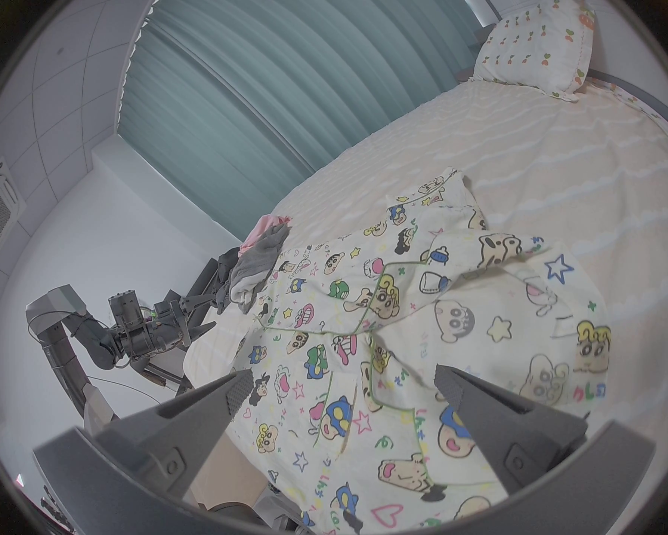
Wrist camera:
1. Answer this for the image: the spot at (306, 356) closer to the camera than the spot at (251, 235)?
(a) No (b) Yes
b
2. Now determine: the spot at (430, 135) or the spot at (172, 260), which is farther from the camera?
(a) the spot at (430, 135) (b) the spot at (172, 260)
b
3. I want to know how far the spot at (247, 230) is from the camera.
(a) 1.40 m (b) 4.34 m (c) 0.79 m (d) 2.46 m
d
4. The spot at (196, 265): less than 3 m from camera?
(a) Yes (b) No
a
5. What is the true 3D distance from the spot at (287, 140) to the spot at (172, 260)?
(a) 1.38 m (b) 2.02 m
b
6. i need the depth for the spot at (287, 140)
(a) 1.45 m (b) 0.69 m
a
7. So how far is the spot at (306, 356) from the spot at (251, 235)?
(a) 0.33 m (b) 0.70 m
b
